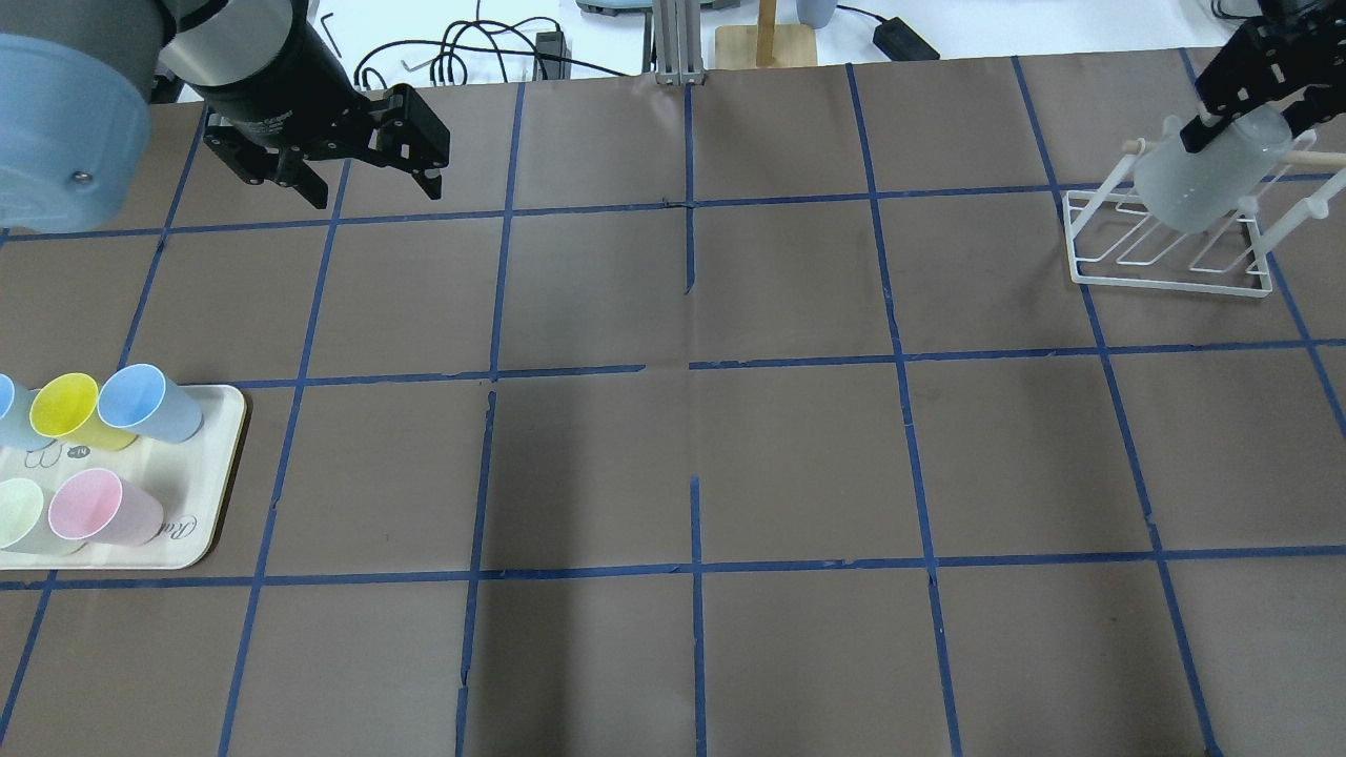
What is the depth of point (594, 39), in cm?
122.4
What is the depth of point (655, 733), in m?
0.720
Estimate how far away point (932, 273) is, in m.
0.916
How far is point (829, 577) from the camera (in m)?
0.771
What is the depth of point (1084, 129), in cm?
99.3
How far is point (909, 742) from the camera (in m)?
0.703
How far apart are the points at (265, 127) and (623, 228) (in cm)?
57.5
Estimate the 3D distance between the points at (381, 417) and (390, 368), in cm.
6.5
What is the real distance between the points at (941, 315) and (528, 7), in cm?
89.7
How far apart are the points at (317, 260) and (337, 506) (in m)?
0.350
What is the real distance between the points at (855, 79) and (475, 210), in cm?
56.8
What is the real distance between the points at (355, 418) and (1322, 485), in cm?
108.1
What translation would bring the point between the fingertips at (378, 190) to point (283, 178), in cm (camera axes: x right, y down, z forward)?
-4.9, 0.3, -4.5
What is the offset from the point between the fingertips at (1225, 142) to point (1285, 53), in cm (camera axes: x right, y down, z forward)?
-3.4, -2.6, -9.7
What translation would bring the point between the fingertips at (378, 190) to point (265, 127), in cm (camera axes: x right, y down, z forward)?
-1.0, -0.2, -13.8
